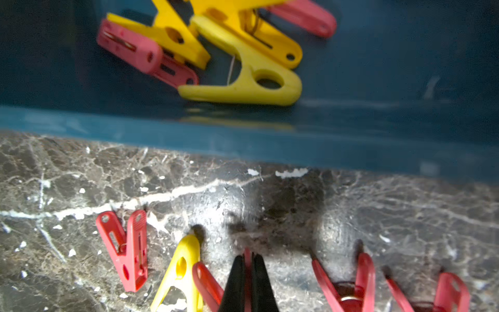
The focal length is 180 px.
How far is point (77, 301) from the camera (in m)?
0.156
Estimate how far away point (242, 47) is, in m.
0.077
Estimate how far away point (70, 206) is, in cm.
13.7
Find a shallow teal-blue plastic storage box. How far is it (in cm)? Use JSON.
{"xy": [395, 107], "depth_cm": 7.9}
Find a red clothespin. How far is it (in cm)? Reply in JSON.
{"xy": [132, 47], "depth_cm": 8.1}
